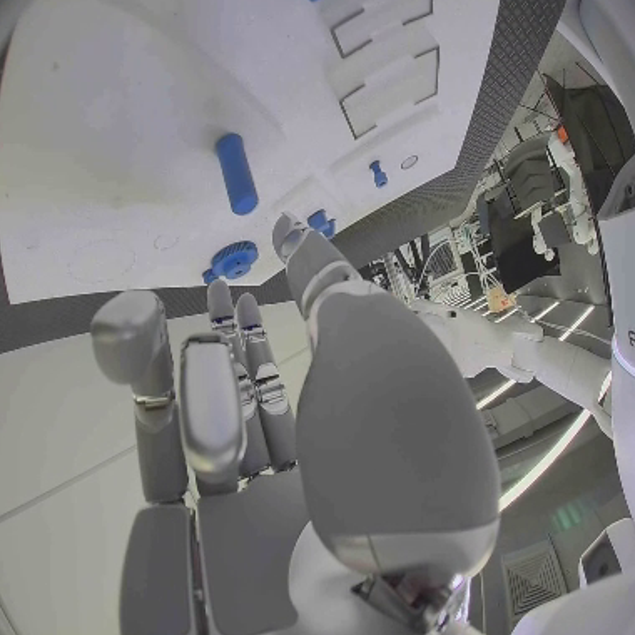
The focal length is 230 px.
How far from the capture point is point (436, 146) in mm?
212

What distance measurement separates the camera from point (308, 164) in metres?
0.181

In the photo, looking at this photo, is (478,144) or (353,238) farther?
(353,238)

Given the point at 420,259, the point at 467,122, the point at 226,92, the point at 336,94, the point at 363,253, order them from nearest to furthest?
1. the point at 226,92
2. the point at 336,94
3. the point at 467,122
4. the point at 363,253
5. the point at 420,259

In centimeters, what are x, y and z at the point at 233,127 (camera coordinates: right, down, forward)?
(-5.1, -9.4, 11.5)

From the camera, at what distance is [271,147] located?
0.146 metres

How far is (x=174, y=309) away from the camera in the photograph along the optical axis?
0.350 metres

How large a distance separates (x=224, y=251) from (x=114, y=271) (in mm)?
125

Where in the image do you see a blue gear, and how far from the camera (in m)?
(233,258), 0.258 m

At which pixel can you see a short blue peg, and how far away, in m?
(233, 172), 0.112 m

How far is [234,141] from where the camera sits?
0.379ft

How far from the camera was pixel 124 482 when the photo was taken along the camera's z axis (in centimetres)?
65.7

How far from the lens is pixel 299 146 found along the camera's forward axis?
15.6 cm

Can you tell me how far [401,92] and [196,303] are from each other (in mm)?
393

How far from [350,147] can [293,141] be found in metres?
0.057

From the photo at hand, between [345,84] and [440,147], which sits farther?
[440,147]

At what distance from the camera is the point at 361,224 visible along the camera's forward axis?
38.1 centimetres

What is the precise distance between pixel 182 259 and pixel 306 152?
6.46 inches

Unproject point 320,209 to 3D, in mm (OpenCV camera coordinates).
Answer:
(3, -104, 262)
